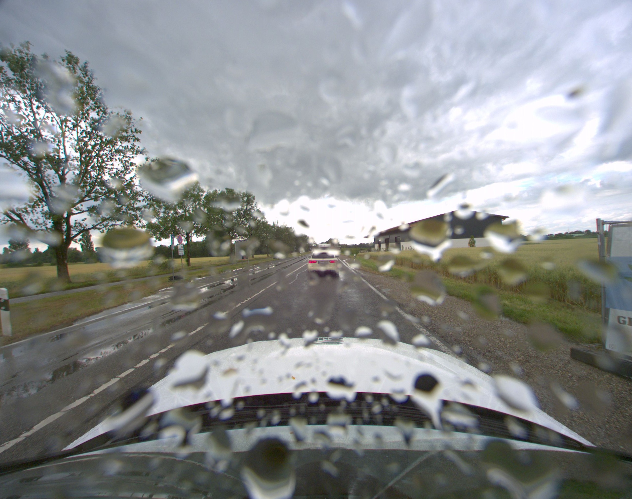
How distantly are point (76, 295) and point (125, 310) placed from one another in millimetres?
6298

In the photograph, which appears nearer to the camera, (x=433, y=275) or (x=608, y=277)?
(x=608, y=277)

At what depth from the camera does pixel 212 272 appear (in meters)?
22.0

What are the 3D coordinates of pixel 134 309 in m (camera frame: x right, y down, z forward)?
(-5.58, 1.83, 7.12)

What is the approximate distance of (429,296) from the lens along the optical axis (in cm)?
772

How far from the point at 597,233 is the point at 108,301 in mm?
13518

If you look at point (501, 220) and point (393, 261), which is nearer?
point (393, 261)

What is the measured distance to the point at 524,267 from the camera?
27.8 feet

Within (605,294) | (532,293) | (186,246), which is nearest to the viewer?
(605,294)

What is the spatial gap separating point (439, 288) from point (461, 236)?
61859 millimetres

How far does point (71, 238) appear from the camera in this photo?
15551mm

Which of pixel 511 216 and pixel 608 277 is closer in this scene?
pixel 608 277

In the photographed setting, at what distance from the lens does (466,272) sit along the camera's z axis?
11753 millimetres

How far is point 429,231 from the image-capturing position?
61551mm

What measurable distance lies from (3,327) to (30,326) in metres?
1.41

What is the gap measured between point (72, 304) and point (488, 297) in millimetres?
14361

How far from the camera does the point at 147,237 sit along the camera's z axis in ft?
93.2

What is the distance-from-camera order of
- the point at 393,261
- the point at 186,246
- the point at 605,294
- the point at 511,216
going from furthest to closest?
1. the point at 511,216
2. the point at 393,261
3. the point at 186,246
4. the point at 605,294

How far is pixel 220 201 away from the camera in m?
43.3

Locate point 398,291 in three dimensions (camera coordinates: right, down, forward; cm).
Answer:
(277, 154, 843)

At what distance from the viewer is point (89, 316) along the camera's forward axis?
683cm

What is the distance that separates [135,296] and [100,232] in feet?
41.0

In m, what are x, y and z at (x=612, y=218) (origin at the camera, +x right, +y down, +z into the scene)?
(4.08, -0.41, 3.31)
